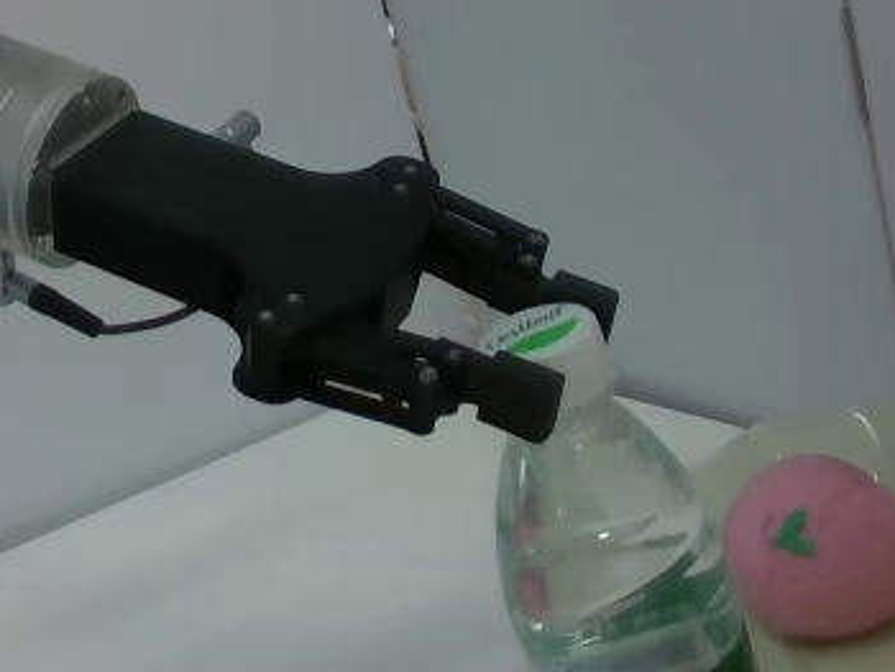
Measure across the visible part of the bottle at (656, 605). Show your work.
Physical size ≈ 5.8 cm
Edge pixels: (525, 646), (731, 583)
Apparent size = √((731 - 525)² + (646 - 583)²) = 215 px
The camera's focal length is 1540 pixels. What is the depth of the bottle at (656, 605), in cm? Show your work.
Distance = focal length × physical size / apparent size = 1540 × 5.8 / 215 = 41.5 cm
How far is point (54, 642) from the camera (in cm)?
75.5
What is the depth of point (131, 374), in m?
0.911
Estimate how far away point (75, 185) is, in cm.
39.9
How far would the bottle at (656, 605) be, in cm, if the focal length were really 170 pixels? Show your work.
Distance = focal length × physical size / apparent size = 170 × 5.8 / 215 = 4.6 cm
